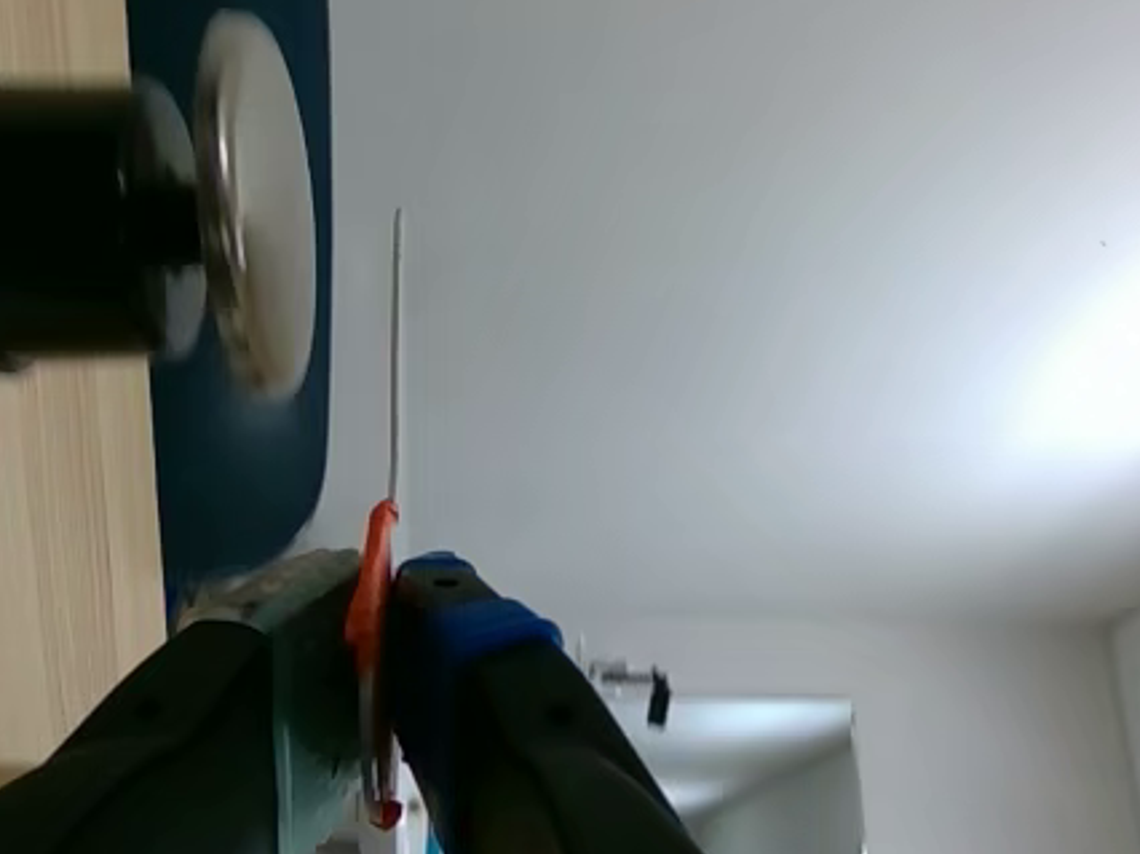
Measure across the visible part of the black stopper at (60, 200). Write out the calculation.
Real span ~ 3.3 cm
Edges: (60, 89), (60, 354)
Span in pixels = 354 - 89 = 265 px
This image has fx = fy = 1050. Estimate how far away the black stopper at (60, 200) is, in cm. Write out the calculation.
Distance = focal length * real span / span in pixels = 1050 * 3.3 / 265 = 13.1 cm
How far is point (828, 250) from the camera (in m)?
1.39
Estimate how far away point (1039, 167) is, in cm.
123.8
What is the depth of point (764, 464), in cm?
193.6
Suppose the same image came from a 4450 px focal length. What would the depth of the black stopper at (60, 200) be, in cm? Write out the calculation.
Distance = focal length * real span / span in pixels = 4450 * 3.3 / 265 = 55.4 cm
